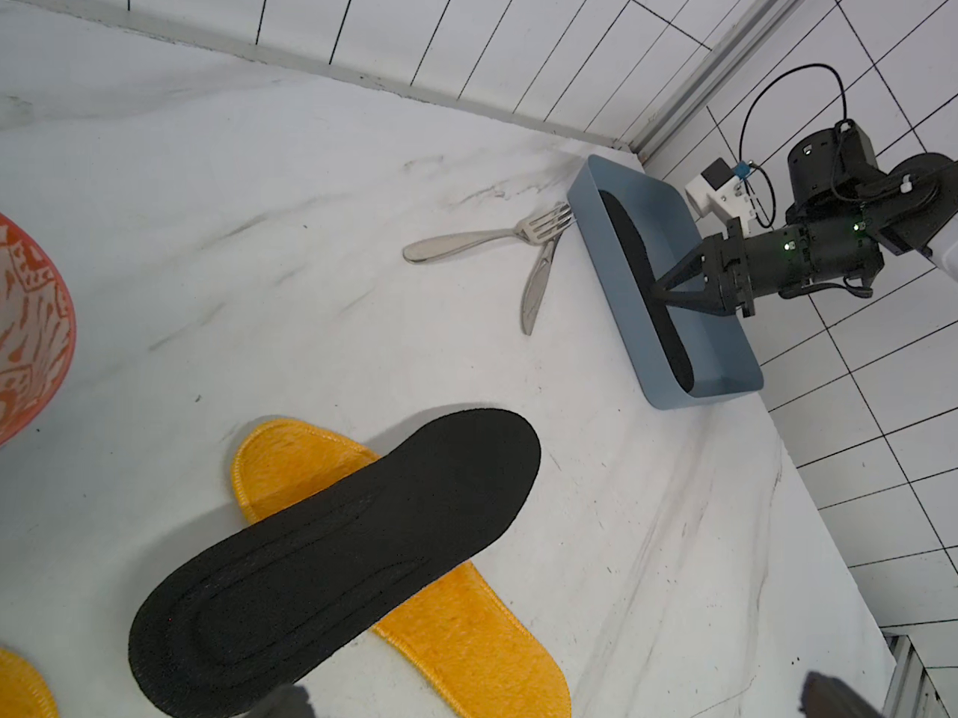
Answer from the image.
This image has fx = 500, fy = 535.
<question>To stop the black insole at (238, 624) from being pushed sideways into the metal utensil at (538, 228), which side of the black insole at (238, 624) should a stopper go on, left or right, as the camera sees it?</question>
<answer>right</answer>
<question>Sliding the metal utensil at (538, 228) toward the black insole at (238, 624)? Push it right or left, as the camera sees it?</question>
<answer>left</answer>
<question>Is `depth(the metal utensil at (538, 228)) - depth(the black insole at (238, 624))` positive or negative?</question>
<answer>positive</answer>
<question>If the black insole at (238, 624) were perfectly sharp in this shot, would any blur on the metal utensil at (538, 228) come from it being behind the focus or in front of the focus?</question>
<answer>behind the focus</answer>
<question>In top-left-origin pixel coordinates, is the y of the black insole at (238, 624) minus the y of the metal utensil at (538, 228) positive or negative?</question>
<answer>positive</answer>
